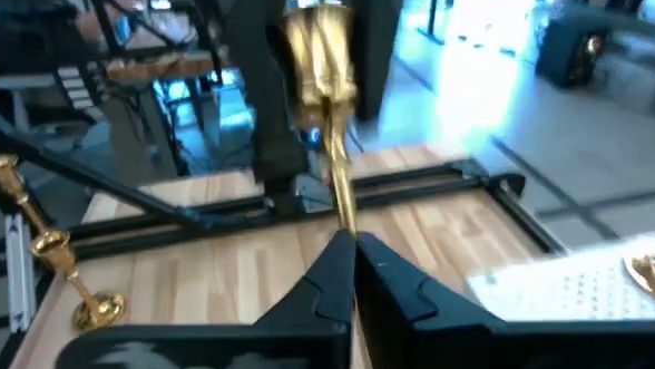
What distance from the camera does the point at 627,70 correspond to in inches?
109.77

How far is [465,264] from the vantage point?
525mm

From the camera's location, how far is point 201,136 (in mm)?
2602

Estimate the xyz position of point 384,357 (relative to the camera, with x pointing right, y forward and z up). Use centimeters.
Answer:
(1.2, 7.4, -3.5)

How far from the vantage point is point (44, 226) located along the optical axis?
394 millimetres

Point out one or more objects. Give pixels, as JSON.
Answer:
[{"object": "thin stem", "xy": [343, 217]}]

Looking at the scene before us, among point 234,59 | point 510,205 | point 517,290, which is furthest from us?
point 510,205

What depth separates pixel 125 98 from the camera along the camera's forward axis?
1.501 meters

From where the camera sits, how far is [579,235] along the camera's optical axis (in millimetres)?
1685

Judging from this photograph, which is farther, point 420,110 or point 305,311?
point 420,110

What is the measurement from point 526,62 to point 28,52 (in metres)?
3.845

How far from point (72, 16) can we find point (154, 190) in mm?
1168

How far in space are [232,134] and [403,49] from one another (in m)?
2.418

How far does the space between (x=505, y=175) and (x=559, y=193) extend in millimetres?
1610

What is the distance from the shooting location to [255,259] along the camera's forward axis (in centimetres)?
55.2

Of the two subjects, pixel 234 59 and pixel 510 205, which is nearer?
pixel 234 59

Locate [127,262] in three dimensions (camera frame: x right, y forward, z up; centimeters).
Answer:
(-31.1, 55.7, -12.1)

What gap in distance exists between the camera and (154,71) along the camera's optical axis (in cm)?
138.4
